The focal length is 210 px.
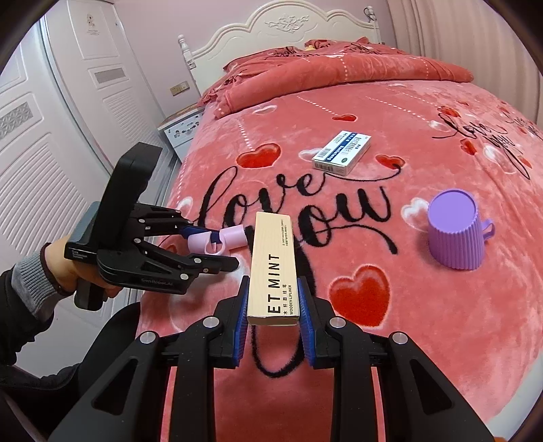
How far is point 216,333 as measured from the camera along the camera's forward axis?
0.07 m

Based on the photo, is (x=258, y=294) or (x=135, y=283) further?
(x=135, y=283)

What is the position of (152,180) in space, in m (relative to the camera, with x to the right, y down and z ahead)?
(-0.787, -0.333, 1.209)

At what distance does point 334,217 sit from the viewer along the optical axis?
0.23 m

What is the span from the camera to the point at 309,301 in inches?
3.85

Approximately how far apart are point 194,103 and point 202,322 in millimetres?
2008

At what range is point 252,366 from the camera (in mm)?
145

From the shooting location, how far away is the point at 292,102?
1.921 feet

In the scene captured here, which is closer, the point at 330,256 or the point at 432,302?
the point at 432,302

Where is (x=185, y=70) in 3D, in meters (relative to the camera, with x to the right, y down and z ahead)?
(-0.740, -1.392, 1.315)

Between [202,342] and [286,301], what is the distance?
0.05 metres

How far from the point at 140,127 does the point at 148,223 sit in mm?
1417

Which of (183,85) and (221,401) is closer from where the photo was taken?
(221,401)

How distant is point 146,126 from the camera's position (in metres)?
1.23

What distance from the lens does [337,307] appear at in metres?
0.16

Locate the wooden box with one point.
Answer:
[273, 266]

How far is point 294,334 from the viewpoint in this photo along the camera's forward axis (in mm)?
157

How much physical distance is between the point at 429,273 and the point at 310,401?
151 millimetres
